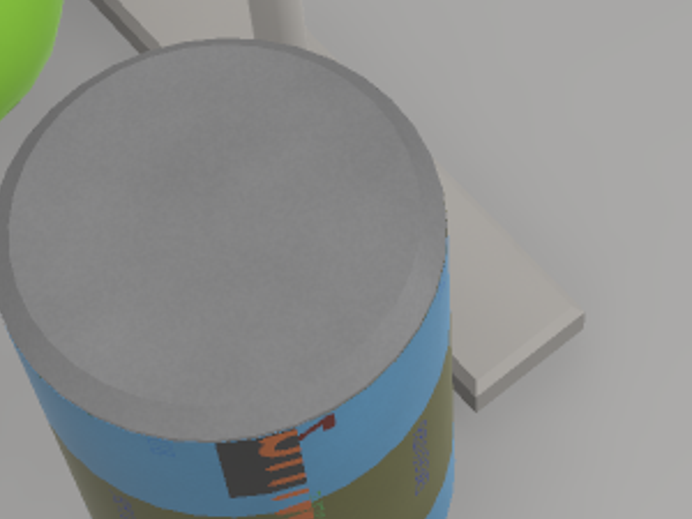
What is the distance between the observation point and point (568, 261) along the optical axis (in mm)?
463

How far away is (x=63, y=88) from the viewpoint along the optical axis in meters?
0.491

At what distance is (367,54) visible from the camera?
0.491 metres

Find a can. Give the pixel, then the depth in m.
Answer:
(238,331), 0.337 m

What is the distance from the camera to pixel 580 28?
1.611 ft

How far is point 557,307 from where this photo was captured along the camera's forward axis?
0.445 m
